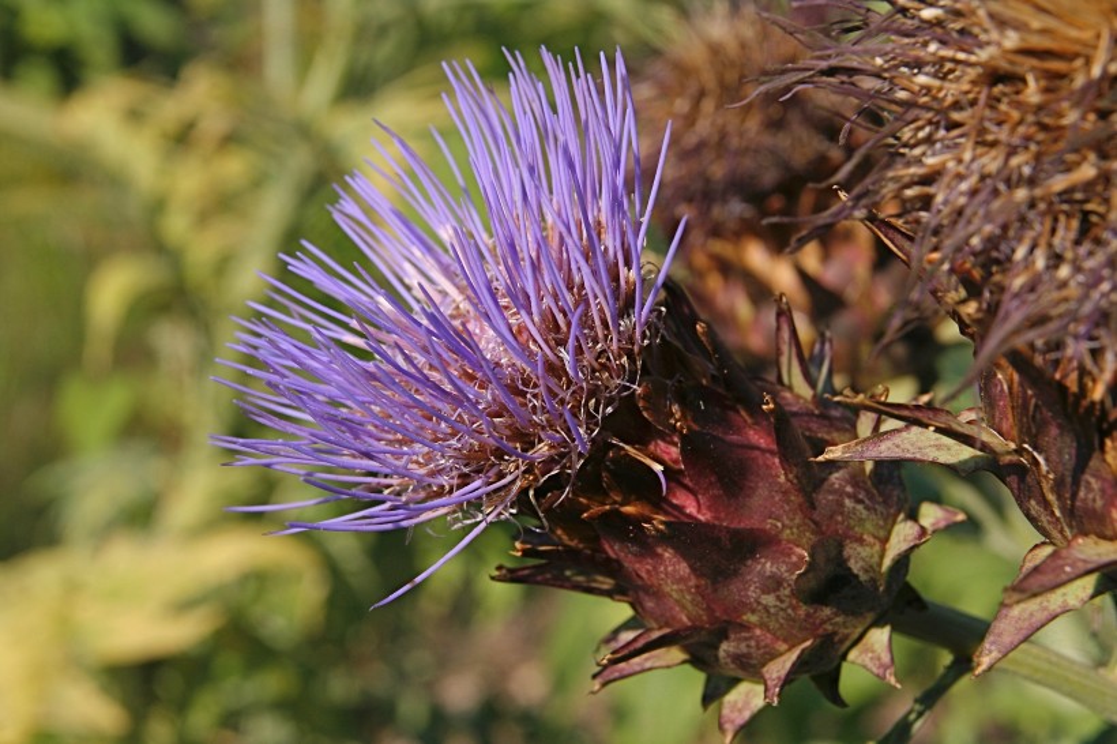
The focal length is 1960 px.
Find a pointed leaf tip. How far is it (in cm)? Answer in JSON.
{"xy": [781, 671], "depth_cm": 23.8}
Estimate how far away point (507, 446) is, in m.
0.237
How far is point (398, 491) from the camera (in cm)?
25.5
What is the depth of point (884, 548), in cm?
24.2
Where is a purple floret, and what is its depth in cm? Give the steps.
Location: (465, 312)
Edges: (301, 529), (628, 87)
Apparent size = √((628 - 301)² + (529 - 87)²) = 550 px
Real size ≈ 7.0 cm
Distance = focal length × real size / apparent size = 1960 × 7.0 / 550 = 24.9 cm
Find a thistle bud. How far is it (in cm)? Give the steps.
Location: (730, 523)
Edges: (632, 397), (886, 679)
Apparent size = √((886 - 632)² + (679 - 397)²) = 380 px
Real size ≈ 4.7 cm
Distance = focal length × real size / apparent size = 1960 × 4.7 / 380 = 24.2 cm
